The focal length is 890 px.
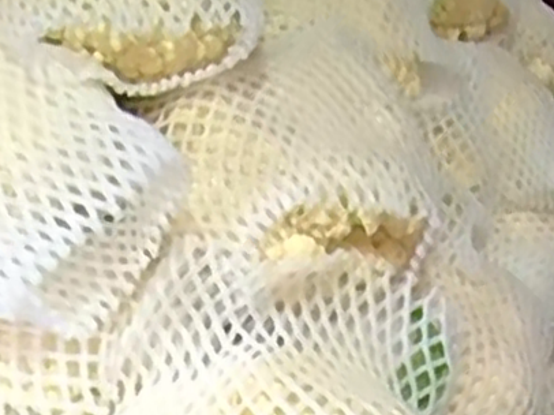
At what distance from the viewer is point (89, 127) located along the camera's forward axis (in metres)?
0.476

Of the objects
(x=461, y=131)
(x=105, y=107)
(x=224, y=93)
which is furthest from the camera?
(x=461, y=131)

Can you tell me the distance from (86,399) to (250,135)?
16.8 cm

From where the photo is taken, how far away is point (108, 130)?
466 mm

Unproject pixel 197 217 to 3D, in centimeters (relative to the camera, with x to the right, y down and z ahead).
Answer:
(-4.4, 0.6, 50.1)

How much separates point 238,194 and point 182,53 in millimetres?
112

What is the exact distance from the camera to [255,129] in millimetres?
522

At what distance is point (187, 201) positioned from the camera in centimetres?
50.8

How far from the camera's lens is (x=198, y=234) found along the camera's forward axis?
496 mm

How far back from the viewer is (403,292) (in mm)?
522

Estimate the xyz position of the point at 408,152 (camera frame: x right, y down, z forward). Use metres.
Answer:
(0.085, -0.036, 0.569)

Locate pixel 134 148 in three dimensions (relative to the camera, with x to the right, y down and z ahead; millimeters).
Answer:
(-70, -30, 451)

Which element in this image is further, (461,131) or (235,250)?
(461,131)

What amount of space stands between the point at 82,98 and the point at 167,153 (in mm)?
80

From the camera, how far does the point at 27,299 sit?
0.426 meters

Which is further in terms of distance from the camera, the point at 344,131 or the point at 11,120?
the point at 344,131

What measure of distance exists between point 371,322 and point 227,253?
0.318 ft

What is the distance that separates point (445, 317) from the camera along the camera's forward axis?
1.706 ft

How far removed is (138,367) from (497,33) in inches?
22.68

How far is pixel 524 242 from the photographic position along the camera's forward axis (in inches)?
28.19

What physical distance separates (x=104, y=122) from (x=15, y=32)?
2.99 inches

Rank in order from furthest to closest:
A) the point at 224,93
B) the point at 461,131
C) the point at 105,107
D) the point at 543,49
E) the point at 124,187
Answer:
the point at 543,49 > the point at 461,131 > the point at 224,93 > the point at 105,107 > the point at 124,187

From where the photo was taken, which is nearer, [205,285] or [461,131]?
[205,285]
